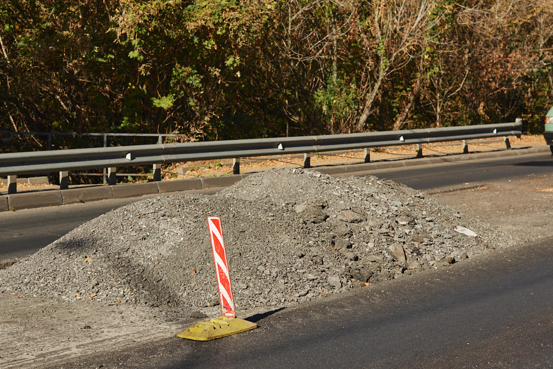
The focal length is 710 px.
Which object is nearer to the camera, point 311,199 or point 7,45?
point 311,199

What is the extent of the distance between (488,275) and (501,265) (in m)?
0.50

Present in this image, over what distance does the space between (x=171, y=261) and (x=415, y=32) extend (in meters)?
16.3

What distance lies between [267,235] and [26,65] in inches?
499

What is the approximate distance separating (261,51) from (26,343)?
1612cm

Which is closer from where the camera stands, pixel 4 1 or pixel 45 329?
pixel 45 329

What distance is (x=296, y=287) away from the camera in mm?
6378

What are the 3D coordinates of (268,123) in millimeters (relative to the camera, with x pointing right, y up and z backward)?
(-246, 1941, -22535)

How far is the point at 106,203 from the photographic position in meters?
12.1

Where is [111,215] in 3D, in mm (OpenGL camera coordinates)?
(-1817, -339, -7803)

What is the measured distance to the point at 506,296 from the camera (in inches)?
241

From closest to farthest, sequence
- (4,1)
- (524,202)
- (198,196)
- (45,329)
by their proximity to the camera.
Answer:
1. (45,329)
2. (198,196)
3. (524,202)
4. (4,1)

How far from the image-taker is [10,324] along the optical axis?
5.54 m

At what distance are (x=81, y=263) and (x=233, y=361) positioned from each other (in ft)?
8.67

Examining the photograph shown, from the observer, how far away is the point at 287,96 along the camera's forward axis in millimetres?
21821

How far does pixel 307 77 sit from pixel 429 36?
4061 millimetres

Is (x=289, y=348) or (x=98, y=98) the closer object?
(x=289, y=348)

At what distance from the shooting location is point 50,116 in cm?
2019

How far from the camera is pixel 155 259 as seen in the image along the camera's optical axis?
6728 mm

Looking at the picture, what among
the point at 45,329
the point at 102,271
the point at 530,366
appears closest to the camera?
the point at 530,366

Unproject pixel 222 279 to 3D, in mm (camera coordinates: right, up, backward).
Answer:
(-412, -727, -5458)

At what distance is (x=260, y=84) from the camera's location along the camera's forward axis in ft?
70.9

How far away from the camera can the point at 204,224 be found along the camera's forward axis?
735cm
